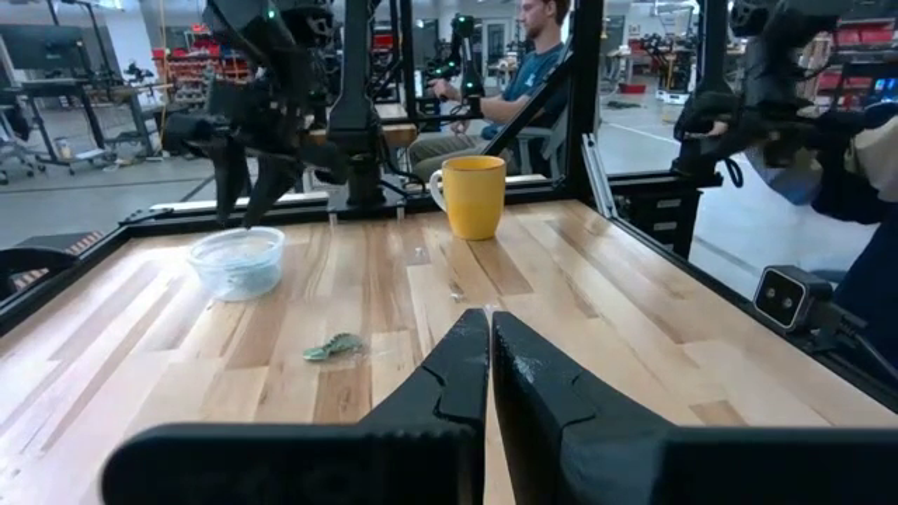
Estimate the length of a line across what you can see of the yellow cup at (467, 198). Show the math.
True size ≈ 11.3 cm
Edge pixels: (467, 157), (467, 239)
Apparent size = 239 - 157 = 82 px
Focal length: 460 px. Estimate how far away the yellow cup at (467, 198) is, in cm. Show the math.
Distance = focal length × true size / apparent size = 460 × 11.3 / 82 = 63.4 cm
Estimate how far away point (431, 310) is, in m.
0.468
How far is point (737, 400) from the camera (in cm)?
33.1
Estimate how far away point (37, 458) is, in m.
0.305
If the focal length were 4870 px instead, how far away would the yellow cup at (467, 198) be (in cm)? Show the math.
Distance = focal length × true size / apparent size = 4870 × 11.3 / 82 = 671.1 cm
